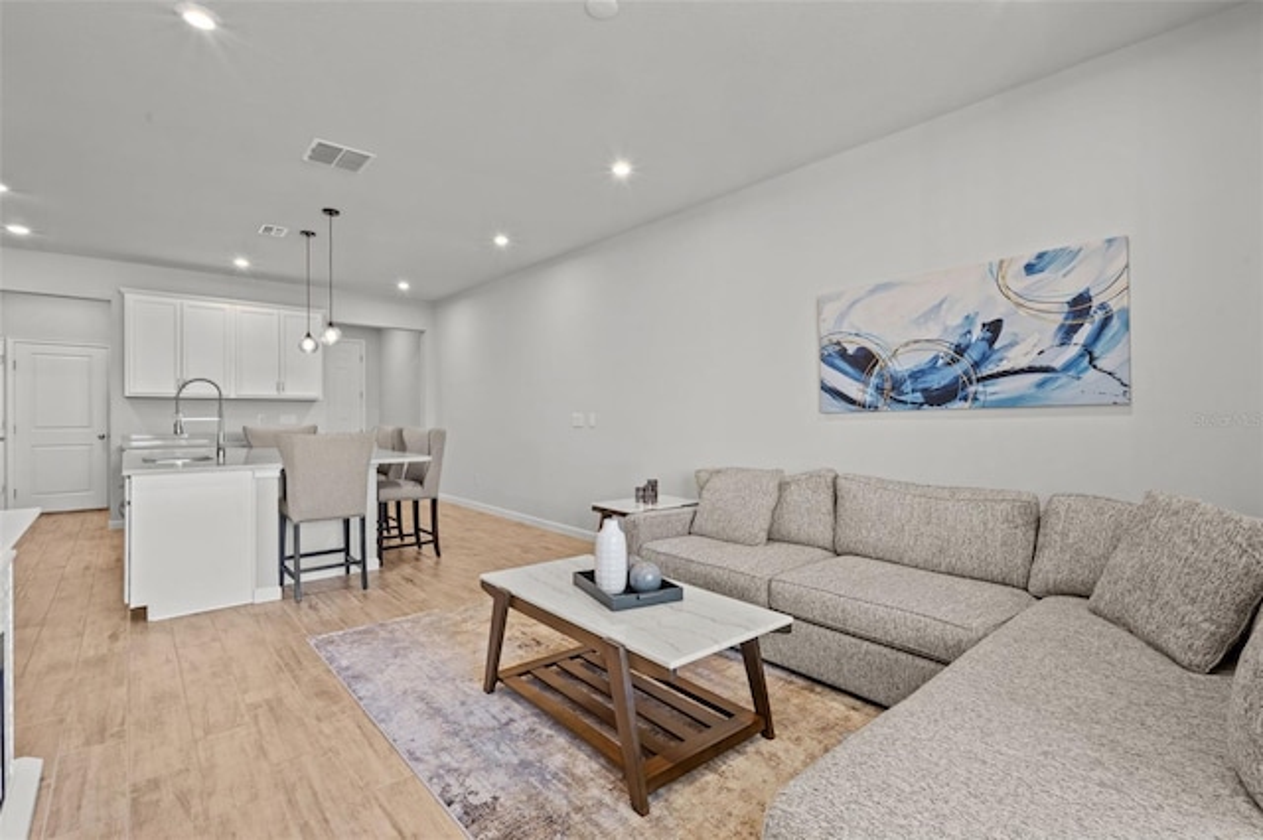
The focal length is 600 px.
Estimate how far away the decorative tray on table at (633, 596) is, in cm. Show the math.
Endpoints: (574, 584), (683, 598)
Physical size ≈ 38.7 cm
Size in the image = √((683 − 574)² + (598 − 584)²) = 110 px
Depth = focal length × physical size / size in the image = 600 × 38.7 / 110 = 211.1 cm
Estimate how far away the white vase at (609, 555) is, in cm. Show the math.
Endpoints: (610, 517), (610, 594)
Physical size ≈ 27.9 cm
Size in the image = 594 − 517 = 77 px
Depth = focal length × physical size / size in the image = 600 × 27.9 / 77 = 217.4 cm
